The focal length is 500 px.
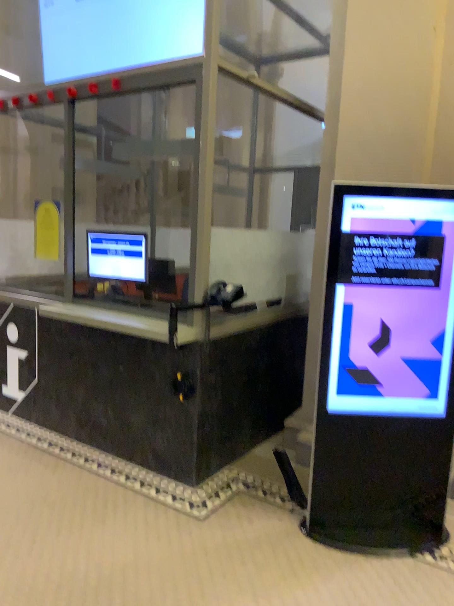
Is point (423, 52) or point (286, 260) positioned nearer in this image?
point (423, 52)

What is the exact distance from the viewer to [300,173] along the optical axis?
404cm

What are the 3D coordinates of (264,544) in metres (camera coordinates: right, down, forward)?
(0.20, 1.26, 2.56)

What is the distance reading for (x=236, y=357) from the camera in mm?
3297

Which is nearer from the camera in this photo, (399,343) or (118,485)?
(399,343)

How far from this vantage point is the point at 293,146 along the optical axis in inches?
158

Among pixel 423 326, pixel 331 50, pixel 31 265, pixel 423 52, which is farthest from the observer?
pixel 31 265

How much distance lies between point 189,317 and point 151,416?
30.8 inches

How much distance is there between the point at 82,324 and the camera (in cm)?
333

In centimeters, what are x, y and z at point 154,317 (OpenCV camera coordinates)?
(-44, 13, 303)

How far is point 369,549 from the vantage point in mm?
2535

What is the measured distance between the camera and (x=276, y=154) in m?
3.97

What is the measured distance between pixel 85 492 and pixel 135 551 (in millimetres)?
644

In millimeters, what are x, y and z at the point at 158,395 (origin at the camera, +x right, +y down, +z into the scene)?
(-427, 624, 3168)

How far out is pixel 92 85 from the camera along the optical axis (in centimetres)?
328

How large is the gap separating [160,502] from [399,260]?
1887 millimetres

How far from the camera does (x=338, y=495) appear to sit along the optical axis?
2.63 m

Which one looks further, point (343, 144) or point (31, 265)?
point (31, 265)

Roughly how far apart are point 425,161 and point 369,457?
171 centimetres

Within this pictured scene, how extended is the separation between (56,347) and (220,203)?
1.63 metres

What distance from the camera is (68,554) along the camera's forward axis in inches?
94.3

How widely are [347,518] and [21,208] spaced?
12.4 feet

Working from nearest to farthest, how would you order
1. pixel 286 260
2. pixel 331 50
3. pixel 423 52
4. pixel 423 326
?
pixel 423 326
pixel 423 52
pixel 331 50
pixel 286 260
